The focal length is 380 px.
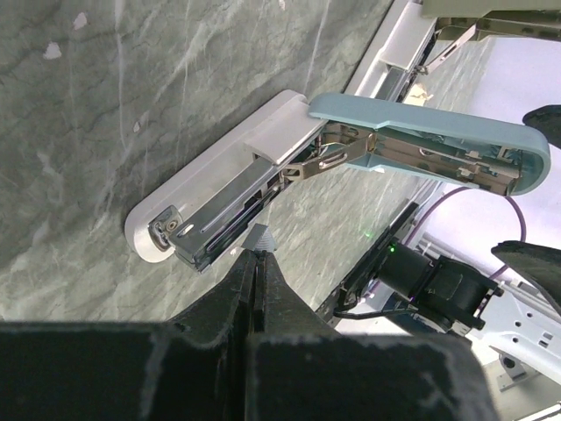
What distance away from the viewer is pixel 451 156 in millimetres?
161

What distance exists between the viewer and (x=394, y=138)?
166 mm

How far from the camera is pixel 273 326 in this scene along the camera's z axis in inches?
3.00

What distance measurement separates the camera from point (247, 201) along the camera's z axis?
0.153m

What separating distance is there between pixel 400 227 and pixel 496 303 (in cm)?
15.4

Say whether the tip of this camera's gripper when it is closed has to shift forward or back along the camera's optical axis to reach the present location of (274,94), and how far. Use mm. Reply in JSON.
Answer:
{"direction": "forward", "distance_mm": 31}

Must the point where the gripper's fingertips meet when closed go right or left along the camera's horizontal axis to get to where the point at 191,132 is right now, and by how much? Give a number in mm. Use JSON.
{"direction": "left", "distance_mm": 27}

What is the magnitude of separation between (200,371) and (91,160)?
99 millimetres

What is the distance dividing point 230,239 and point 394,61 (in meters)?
0.150

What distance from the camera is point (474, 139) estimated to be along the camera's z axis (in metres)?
0.154

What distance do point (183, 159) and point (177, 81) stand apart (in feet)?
0.107

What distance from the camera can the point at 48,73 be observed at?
99mm

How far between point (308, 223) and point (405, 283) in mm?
271

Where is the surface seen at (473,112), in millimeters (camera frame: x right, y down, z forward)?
(323, -164, 635)

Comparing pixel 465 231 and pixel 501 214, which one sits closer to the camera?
pixel 501 214

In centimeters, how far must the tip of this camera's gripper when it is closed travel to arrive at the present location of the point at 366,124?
7.2

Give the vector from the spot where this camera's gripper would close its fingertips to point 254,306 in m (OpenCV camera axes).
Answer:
(0.002, 0.005, -0.059)

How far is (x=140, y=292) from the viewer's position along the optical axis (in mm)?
173

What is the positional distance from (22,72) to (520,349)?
518 millimetres

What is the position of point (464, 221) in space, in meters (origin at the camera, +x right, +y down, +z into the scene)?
(0.379, 0.023, 0.782)

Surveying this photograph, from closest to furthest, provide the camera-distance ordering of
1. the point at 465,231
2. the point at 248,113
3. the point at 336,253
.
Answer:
1. the point at 248,113
2. the point at 336,253
3. the point at 465,231

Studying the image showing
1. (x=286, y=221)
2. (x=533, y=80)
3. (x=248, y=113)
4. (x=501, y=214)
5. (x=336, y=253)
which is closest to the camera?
(x=248, y=113)

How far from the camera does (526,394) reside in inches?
29.90

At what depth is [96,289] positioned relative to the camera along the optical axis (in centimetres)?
15.0

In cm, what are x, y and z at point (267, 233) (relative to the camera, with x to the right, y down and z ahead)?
(-0.5, 0.9, 14.5)

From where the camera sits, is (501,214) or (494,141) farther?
(501,214)

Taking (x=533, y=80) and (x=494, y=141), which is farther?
(x=533, y=80)
